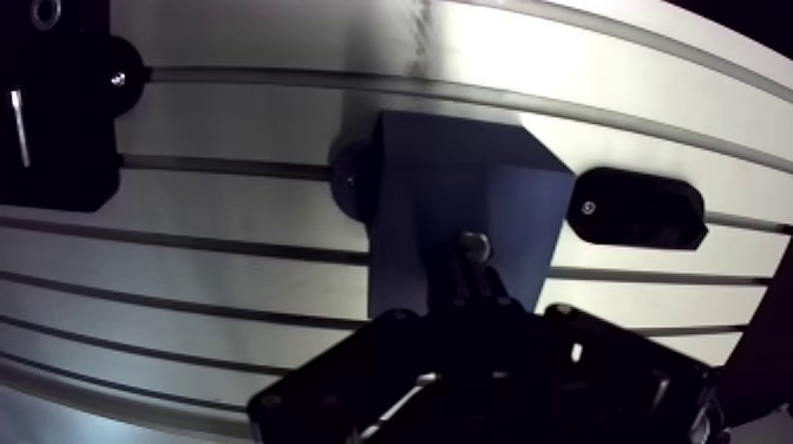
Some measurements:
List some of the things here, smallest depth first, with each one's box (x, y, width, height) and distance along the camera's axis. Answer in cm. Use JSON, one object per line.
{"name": "black plastic bracket", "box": [332, 111, 243, 207], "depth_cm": 16.4}
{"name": "black plastic bracket", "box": [0, 0, 149, 211], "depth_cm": 19.4}

